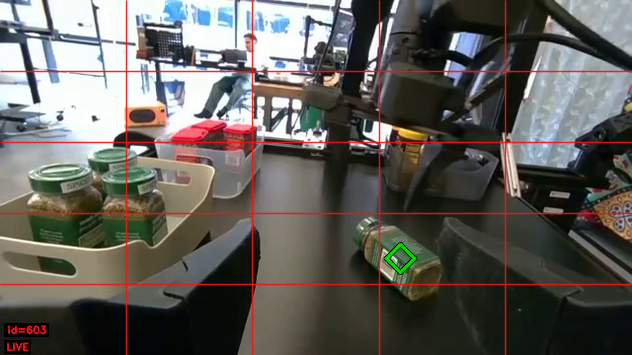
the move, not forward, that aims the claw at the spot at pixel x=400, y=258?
7.5 centimetres to the right; 13.7 centimetres down.
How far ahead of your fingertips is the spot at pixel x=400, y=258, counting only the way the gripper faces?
19.2 centimetres.
